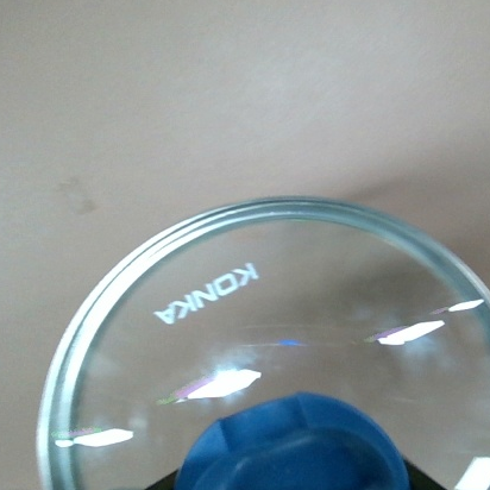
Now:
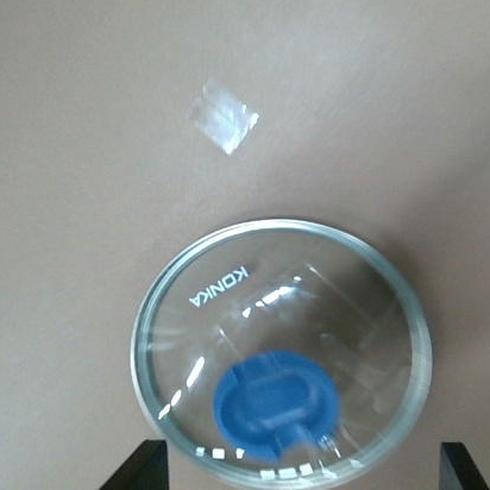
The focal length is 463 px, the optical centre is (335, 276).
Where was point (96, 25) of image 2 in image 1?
[16, 116]
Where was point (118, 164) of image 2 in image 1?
[2, 197]
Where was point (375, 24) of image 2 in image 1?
[184, 190]
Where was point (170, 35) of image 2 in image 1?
[60, 142]
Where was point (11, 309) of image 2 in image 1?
out of view
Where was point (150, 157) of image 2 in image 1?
[23, 202]
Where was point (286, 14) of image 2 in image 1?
[133, 162]
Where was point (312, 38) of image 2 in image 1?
[144, 181]
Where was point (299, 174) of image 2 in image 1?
[111, 251]
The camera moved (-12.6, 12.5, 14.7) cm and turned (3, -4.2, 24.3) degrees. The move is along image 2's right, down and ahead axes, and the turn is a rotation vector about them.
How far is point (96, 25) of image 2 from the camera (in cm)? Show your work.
Match in image 1: (16, 116)
Lens distortion: small
With the camera's turn undone = (16, 116) rotated by (-3, 4.2, -24.3) degrees = (36, 278)
Shift in y = 278 - 25 = 253 px
Pixels from centre = 278 - 276 = 2 px
Depth = (focal length * move down - pixels from centre * move ahead) / shift = (463 * 12.5 - 2 * 14.7) / 253 = (5787.5 - 29.4) / 253 = 5758.1 / 253 = 22.8 cm
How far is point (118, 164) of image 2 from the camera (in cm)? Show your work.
Match in image 1: (2, 197)
Lens distortion: small
With the camera's turn undone = (2, 197) rotated by (-3, 4.2, -24.3) degrees = (52, 354)
Shift in y = 354 - 164 = 190 px
Pixels from centre = 354 - 276 = 78 px
Depth = (focal length * move down - pixels from centre * move ahead) / shift = (463 * 12.5 - 78 * 14.7) / 190 = (5787.5 - 1146.6) / 190 = 4640.9 / 190 = 24.4 cm
